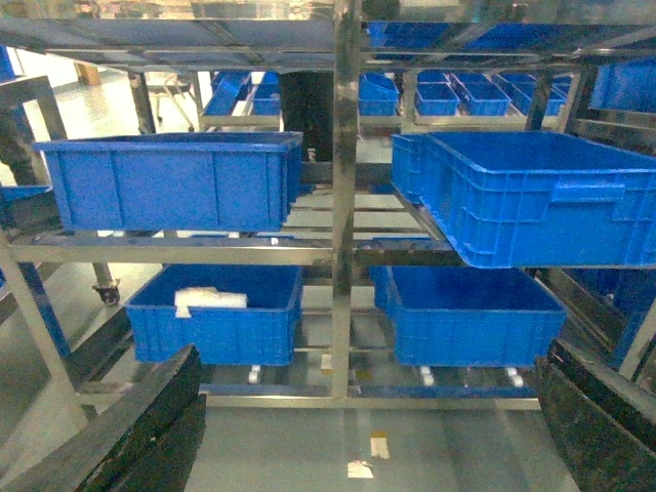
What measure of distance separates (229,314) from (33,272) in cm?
41.7

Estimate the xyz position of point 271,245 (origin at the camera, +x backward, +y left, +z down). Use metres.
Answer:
(-0.798, 0.128, -0.021)

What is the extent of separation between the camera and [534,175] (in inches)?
24.20

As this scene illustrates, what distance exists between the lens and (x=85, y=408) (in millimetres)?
1036

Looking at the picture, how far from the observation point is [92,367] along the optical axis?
3.538 ft

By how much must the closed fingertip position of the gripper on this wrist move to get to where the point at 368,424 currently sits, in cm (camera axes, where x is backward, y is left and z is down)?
(-114.7, -8.3, 48.6)

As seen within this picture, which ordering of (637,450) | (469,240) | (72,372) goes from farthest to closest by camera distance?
(72,372) > (469,240) > (637,450)

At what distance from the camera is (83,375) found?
1.033 metres

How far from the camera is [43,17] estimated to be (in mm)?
618

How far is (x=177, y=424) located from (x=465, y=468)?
4.051 feet

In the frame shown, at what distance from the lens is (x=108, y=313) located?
1684 mm

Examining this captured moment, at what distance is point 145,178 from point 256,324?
432mm

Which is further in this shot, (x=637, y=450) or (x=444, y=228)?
(x=444, y=228)

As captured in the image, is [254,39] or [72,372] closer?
[254,39]

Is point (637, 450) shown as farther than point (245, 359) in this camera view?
No

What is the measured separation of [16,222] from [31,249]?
0.265 ft

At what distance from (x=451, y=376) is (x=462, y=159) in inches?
26.30

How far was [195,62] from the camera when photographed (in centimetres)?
103.0

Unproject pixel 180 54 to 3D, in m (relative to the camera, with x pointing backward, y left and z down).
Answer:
(-0.922, 0.351, -0.452)

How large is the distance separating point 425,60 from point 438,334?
680 millimetres

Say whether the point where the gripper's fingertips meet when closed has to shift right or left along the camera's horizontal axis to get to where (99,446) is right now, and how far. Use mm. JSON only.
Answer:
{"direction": "left", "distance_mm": 47}

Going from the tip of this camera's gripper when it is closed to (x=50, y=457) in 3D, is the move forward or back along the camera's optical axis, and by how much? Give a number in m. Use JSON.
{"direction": "back", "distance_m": 0.036}

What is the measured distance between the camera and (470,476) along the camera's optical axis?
111.0 cm

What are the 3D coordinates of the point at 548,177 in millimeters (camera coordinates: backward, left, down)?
(-616, -314, -117)

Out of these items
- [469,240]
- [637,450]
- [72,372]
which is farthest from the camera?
[72,372]

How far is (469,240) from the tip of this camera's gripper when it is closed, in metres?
0.641

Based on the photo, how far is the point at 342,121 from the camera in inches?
25.68
